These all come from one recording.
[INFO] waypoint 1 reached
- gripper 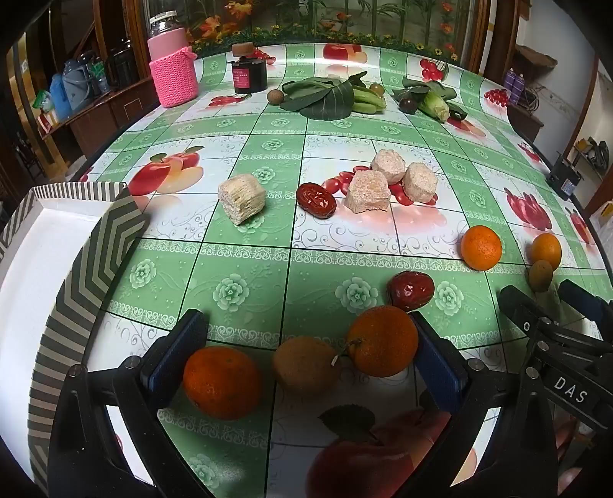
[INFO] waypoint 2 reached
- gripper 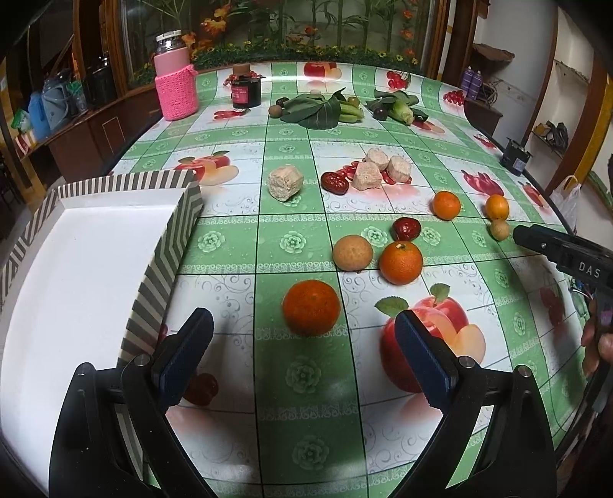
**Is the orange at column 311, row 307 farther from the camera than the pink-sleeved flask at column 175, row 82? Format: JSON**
{"value": false}

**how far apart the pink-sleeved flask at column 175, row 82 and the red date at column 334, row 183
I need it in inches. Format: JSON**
{"value_in": 14.3}

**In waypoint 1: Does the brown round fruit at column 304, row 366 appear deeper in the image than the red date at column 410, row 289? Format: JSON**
{"value": false}

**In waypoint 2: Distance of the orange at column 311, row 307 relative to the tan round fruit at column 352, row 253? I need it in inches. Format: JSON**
{"value_in": 2.1}

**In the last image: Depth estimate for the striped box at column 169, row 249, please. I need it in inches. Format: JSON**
{"value_in": 5.4}

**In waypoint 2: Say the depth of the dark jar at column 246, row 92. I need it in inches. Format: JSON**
{"value_in": 14.0}

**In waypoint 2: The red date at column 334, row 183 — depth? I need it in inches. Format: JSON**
{"value_in": 8.4}

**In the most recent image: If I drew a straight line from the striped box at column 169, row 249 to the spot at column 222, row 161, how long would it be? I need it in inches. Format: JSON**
{"value_in": 6.3}

